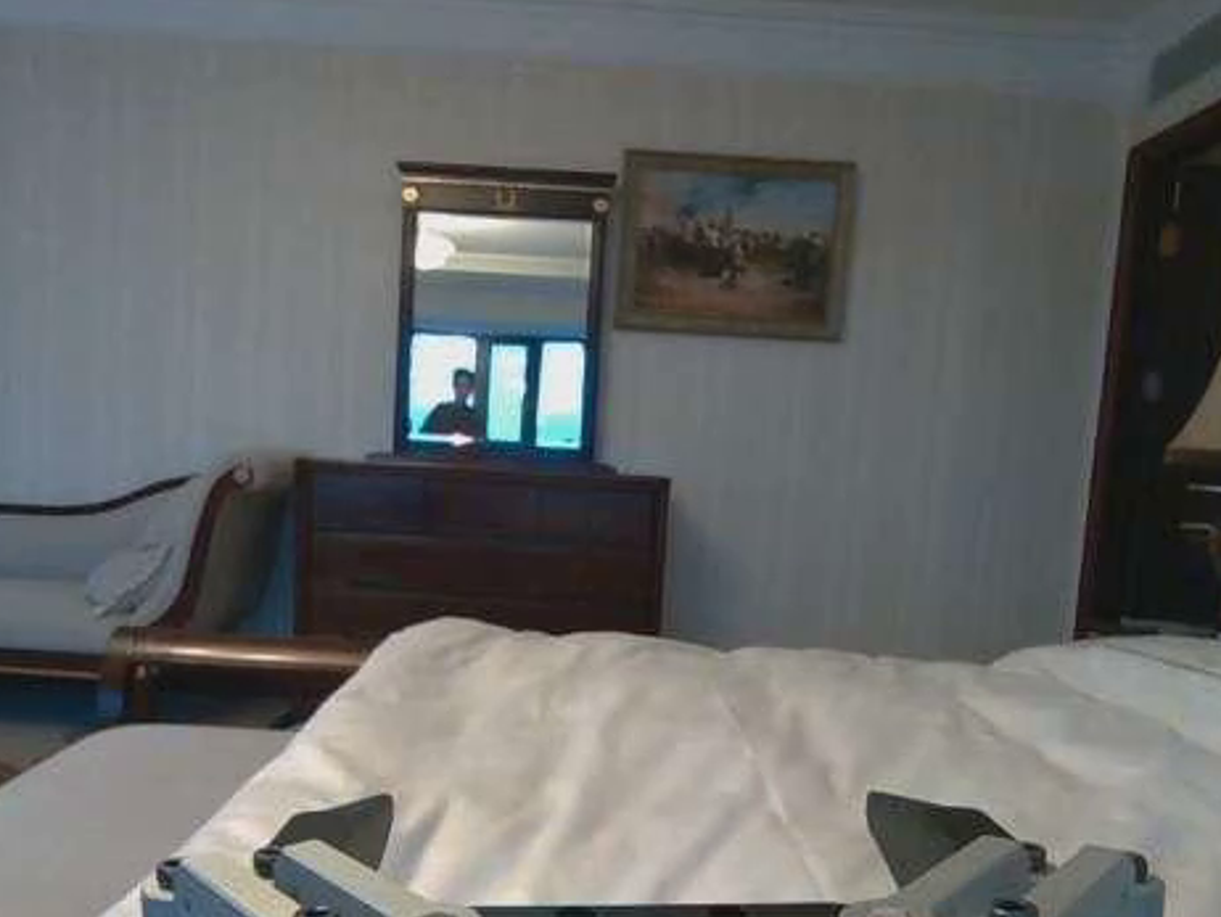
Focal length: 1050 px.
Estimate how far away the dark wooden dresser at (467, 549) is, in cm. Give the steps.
Physical size: about 113.2 cm
Edges: (297, 549), (664, 549)
Size in pixels = 664 - 297 = 367 px
Distance from the camera = focal length * physical size / size in pixels = 1050 * 113.2 / 367 = 323.9 cm
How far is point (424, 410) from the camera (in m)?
3.633
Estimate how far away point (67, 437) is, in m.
3.641
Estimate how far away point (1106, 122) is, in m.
3.619
